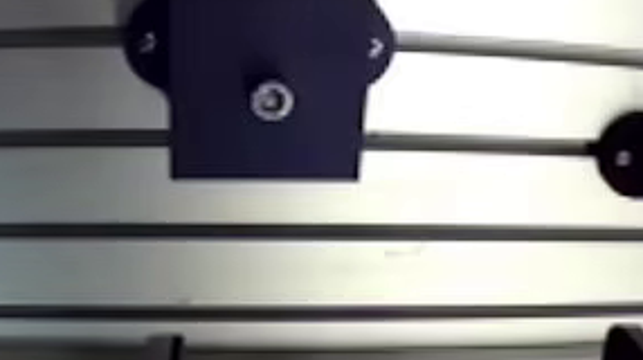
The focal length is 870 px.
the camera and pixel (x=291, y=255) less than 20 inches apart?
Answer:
Yes
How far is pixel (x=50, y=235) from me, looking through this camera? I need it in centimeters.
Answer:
41.6 centimeters
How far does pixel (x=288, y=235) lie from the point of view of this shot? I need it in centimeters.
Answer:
43.3 centimeters
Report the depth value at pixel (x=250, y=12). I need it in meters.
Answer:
0.306 meters
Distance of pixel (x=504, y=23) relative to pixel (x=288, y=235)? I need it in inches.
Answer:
5.9 inches
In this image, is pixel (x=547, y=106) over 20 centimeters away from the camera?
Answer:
Yes
